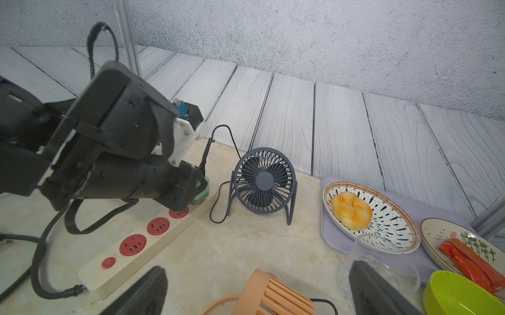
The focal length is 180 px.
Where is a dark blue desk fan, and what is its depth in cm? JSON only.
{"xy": [263, 181], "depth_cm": 35.5}
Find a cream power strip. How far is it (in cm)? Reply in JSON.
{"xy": [142, 242], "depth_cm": 29.0}
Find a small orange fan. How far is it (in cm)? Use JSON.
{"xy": [273, 297], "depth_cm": 15.4}
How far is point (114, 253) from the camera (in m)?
0.27
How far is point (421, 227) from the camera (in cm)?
38.7
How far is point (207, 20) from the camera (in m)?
0.64
